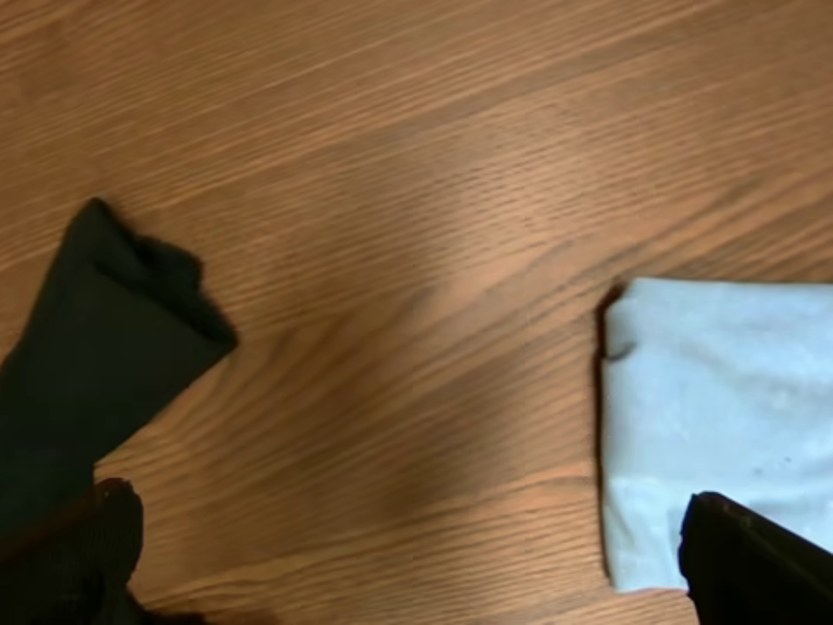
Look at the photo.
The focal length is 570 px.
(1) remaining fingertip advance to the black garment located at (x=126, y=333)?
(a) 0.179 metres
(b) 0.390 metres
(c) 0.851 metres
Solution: a
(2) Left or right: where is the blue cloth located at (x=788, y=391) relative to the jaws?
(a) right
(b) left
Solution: a
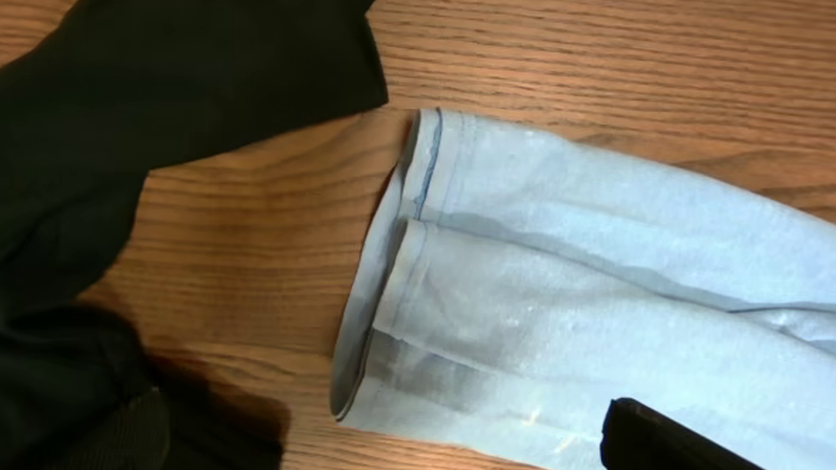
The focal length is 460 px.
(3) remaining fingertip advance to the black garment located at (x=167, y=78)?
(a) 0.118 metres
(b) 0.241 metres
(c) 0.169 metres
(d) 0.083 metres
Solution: a
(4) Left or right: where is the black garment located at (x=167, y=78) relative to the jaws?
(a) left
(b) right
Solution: a
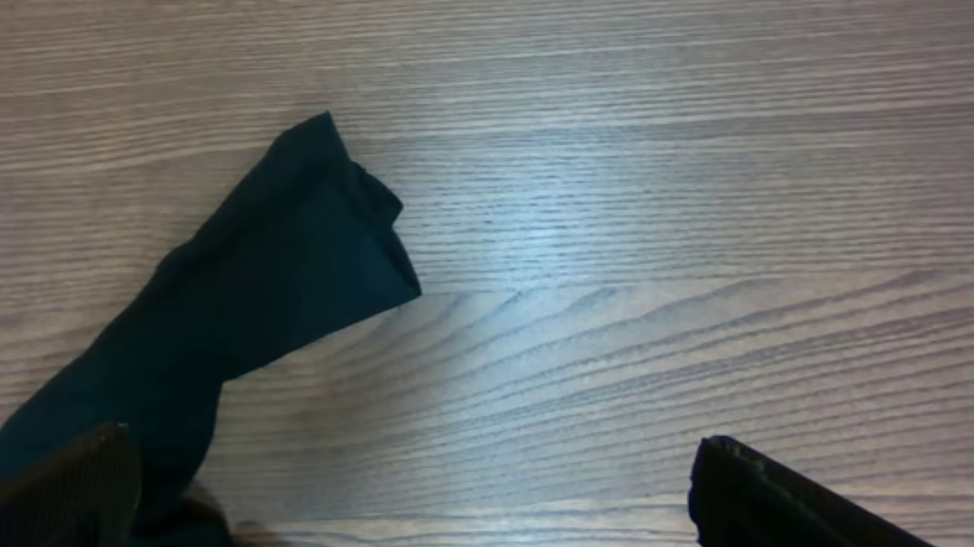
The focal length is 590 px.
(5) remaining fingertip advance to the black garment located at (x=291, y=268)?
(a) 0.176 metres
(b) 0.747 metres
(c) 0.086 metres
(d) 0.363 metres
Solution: a
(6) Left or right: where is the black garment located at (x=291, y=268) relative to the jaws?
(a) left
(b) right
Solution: a
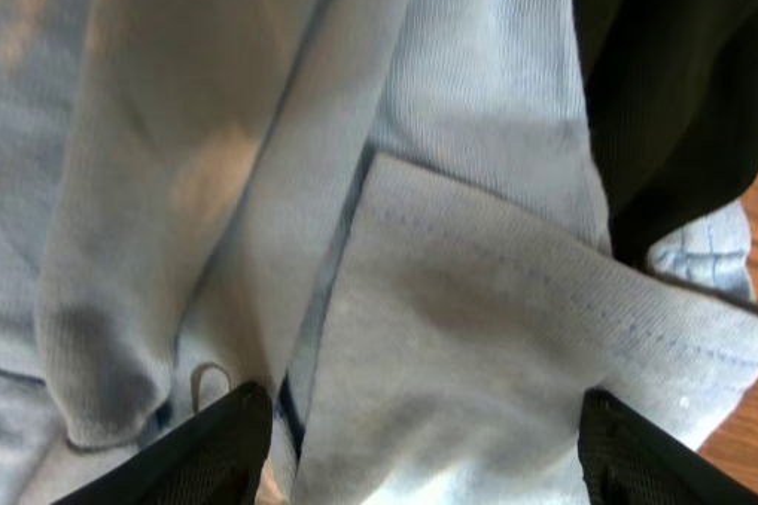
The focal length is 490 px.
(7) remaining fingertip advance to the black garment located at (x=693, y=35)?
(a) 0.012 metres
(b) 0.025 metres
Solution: b
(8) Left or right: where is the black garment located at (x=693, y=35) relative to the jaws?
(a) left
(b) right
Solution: b
